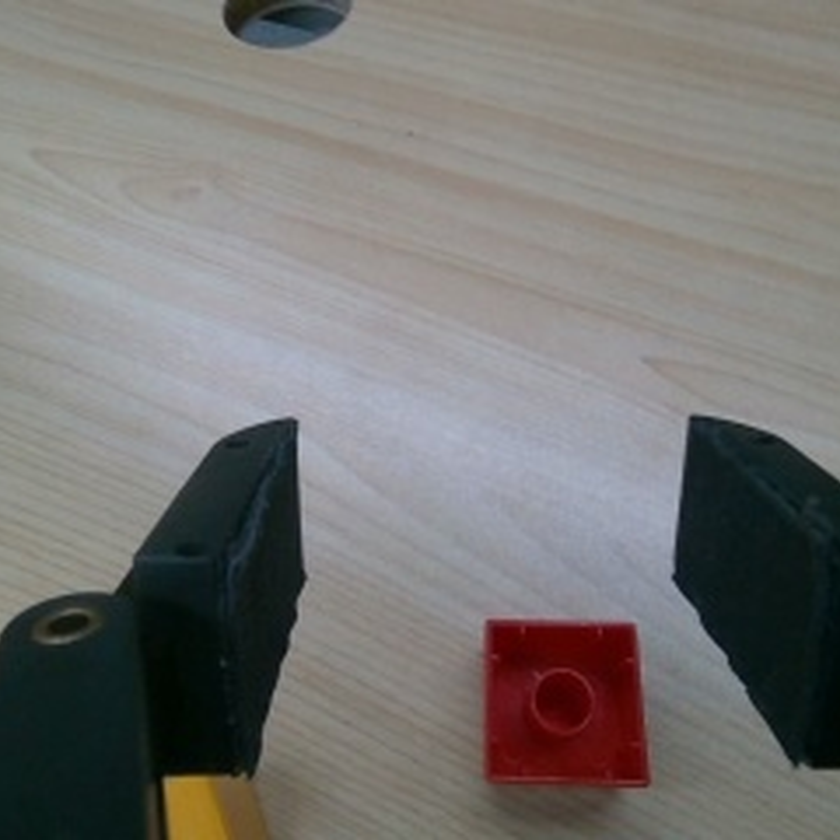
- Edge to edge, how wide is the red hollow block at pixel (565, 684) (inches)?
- 1.2in.
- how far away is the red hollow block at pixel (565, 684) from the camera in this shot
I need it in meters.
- 0.155m.
